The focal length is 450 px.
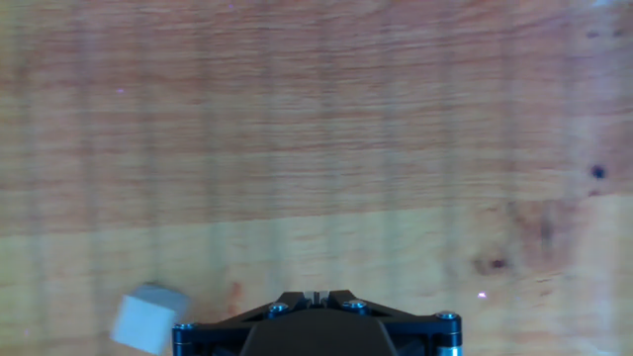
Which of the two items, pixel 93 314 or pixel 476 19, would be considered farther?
pixel 93 314

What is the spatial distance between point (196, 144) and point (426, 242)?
6.69 inches

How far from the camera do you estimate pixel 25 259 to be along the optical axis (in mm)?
310

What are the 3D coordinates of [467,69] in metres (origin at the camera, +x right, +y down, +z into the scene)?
(0.096, -0.075, 0.294)

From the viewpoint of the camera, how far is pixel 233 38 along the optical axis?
0.964 ft

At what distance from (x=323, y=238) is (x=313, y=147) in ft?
0.206

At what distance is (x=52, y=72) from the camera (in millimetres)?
298

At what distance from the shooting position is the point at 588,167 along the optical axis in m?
0.299

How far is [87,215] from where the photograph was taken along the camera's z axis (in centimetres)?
30.7

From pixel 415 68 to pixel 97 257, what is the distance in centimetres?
25.1

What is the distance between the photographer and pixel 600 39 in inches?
11.43

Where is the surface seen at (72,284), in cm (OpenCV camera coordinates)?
(-17.2, 7.0, 31.1)

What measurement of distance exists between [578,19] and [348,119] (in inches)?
6.34

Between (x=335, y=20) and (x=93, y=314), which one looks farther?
(x=93, y=314)

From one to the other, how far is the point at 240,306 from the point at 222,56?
6.69 inches

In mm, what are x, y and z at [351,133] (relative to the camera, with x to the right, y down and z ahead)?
(21, -34, 299)

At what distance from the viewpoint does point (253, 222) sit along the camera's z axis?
0.306 meters

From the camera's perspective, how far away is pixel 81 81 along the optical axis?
29.8 cm

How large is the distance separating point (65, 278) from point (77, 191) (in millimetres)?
62

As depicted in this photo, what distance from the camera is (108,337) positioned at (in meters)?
0.315
